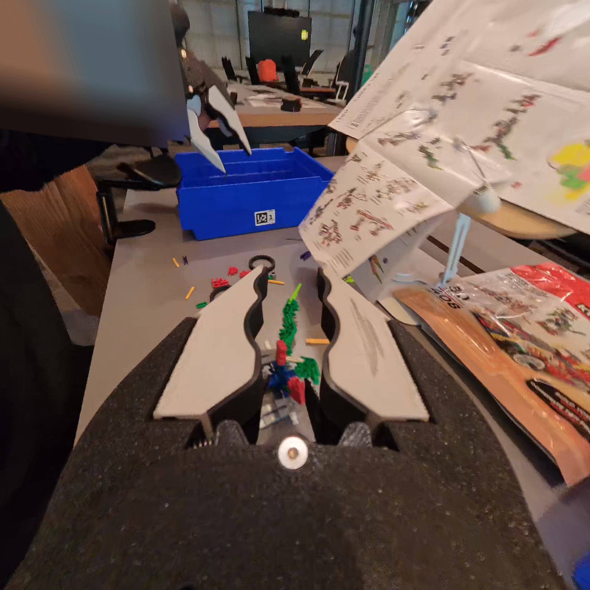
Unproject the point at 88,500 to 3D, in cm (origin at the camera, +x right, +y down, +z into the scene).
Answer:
(-4.0, 4.0, 4.8)

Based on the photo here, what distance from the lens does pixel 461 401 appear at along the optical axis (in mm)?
66

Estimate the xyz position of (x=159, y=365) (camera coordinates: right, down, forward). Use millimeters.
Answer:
(-41, 21, 75)

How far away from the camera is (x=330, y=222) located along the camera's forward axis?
31.3 cm

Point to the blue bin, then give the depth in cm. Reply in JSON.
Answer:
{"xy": [223, 204], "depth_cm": 43.5}

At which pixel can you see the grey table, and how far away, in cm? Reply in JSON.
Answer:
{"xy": [143, 303], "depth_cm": 35.0}

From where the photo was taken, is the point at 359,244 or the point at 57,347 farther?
the point at 57,347

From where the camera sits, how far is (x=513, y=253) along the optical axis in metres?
0.49

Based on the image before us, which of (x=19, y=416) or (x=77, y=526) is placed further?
(x=19, y=416)

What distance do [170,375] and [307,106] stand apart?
114.2 centimetres

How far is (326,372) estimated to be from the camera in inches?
2.93

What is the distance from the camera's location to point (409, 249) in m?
0.28

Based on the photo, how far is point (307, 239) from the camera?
329mm

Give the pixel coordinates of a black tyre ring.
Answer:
(261,262)

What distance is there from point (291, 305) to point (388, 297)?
0.501ft

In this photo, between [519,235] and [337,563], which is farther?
[519,235]

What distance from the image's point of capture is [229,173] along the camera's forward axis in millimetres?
594

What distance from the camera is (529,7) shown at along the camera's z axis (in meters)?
0.27

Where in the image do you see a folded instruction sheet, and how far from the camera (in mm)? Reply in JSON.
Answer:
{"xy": [415, 159], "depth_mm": 285}

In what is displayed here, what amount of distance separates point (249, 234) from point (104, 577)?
495 millimetres

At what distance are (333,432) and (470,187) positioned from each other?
0.878 feet
